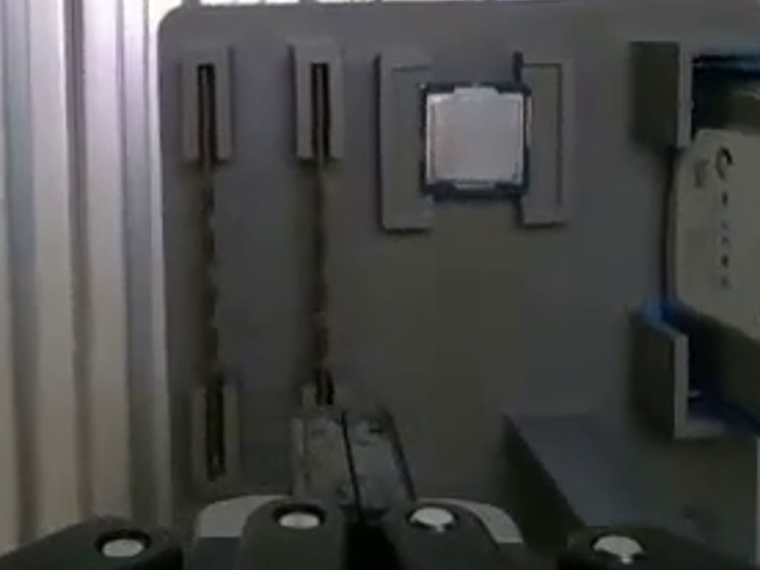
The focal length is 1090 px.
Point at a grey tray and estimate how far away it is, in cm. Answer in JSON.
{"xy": [480, 326], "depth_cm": 37.4}
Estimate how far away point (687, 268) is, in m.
0.353
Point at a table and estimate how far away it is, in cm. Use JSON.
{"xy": [15, 161], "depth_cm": 37.3}
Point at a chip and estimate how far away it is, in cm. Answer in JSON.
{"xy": [477, 139], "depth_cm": 35.7}
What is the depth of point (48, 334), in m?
0.378
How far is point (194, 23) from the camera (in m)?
0.363
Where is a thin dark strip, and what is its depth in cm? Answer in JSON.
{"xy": [315, 279], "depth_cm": 37.0}
